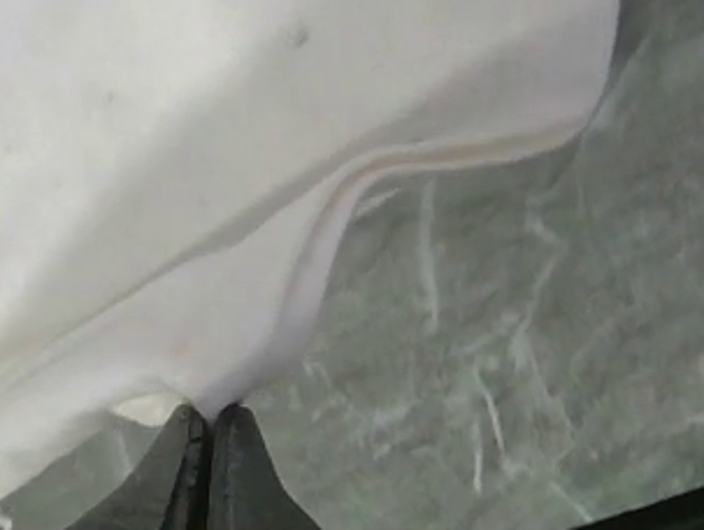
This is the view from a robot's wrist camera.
Query: Please tell me whether pixel <377, 84> or pixel <693, 454> is farther from the camera. Answer in JSON.
Result: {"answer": "pixel <693, 454>"}
Query: In three-dimensional space, how far apart are pixel <621, 314> and pixel <479, 166>, in inches? Answer in JSON.
Result: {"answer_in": 2.1}
Query: Is the distance from the camera to pixel <479, 166> smaller than the distance from the camera to pixel <684, 496>? Answer in JSON.
Result: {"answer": true}
Query: How far off is pixel <684, 496> from pixel <528, 266>, in inches? Answer in JSON.
Result: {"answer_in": 3.4}
Query: In this photo, does pixel <621, 314> lie less than 19 inches from the point the shot was taken from? Answer in JSON.
Result: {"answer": true}
Query: How far away from the viewer does pixel <465, 61> sit, in inches? Answer in JSON.
Result: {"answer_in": 7.9}
